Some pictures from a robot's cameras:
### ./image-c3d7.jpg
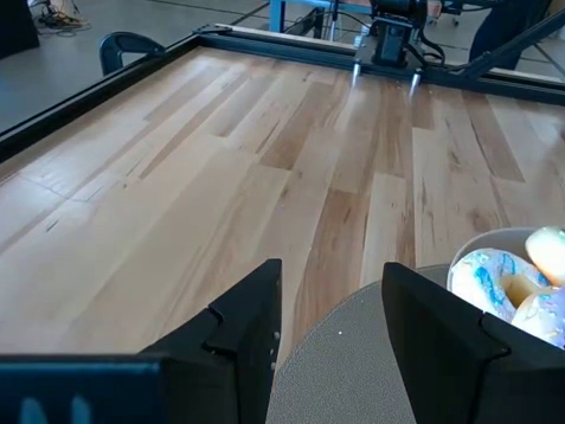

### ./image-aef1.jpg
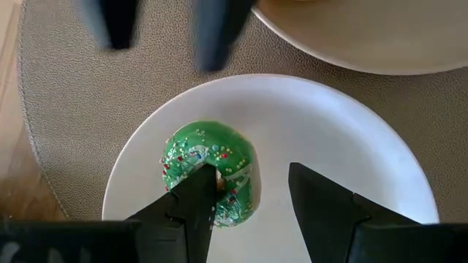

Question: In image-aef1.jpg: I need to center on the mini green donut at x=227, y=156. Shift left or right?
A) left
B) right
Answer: A) left

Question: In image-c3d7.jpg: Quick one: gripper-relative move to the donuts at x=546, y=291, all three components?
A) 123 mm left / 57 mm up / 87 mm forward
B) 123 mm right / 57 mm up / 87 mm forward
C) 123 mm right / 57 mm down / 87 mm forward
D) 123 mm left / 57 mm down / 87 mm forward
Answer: C) 123 mm right / 57 mm down / 87 mm forward

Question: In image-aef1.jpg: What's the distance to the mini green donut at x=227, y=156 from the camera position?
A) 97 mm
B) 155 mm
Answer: A) 97 mm

